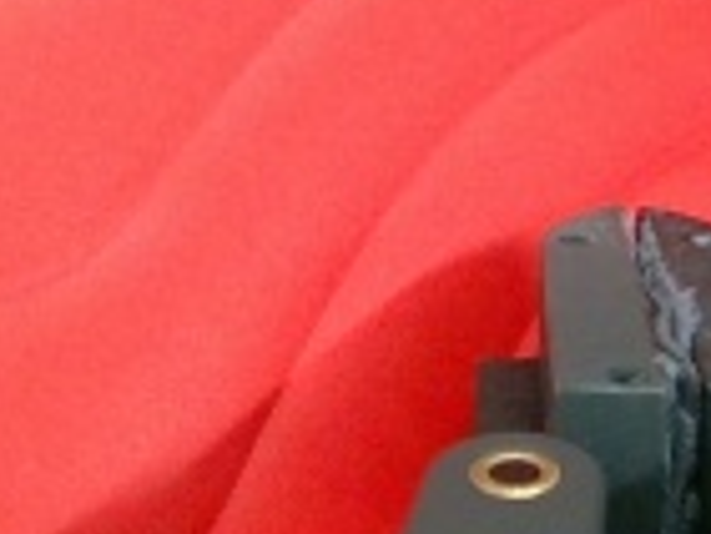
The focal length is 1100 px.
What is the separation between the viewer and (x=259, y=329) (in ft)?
0.39

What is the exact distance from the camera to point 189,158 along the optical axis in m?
0.12

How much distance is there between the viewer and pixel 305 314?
121 mm

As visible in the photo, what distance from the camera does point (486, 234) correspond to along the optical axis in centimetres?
12.8

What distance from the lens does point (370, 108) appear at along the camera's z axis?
5.00 inches

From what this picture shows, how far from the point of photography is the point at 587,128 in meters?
0.13

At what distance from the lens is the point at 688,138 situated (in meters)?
0.14

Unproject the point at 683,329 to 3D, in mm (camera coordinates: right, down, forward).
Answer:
(27, 5, 87)

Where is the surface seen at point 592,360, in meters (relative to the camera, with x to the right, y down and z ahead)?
(0.018, 0.007, 0.082)

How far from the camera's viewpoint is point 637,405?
0.08 meters

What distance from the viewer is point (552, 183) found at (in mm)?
131
